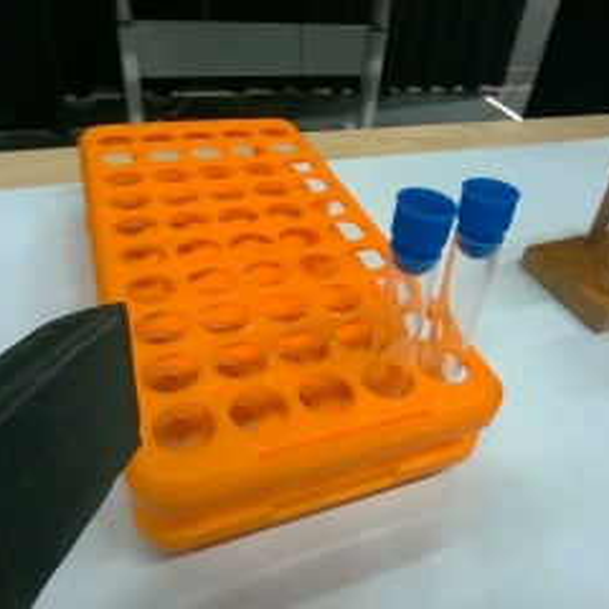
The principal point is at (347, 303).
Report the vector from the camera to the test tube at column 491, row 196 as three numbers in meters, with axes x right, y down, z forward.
(0.040, -0.030, 0.153)

